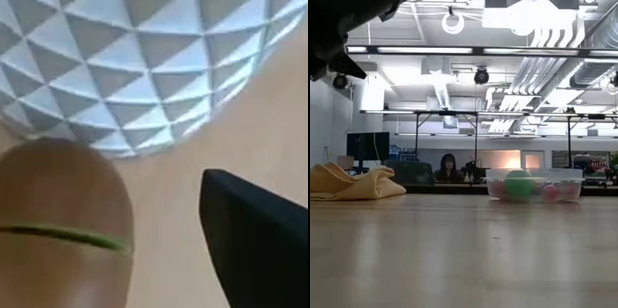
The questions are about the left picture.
[request] what is distance of the brown fruit @ 45,248 to the camera
[reply] It's 140 millimetres away.
[request] If I'm looking through this camera, how far away is the spot at 133,25?
[reply] The spot at 133,25 sits about 124 millimetres away.
[request] closer one? the spot at 34,125 / the spot at 32,216
[reply] Pretty sure it's the spot at 32,216.
